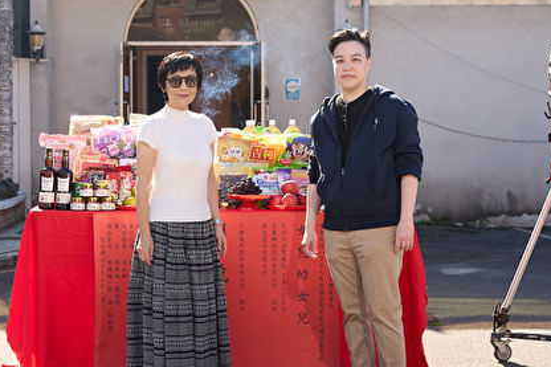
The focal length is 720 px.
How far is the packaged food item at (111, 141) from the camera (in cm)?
481.2
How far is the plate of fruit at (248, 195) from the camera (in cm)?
462.9
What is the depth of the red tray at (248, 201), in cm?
461.3
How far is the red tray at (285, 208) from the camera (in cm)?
452.0
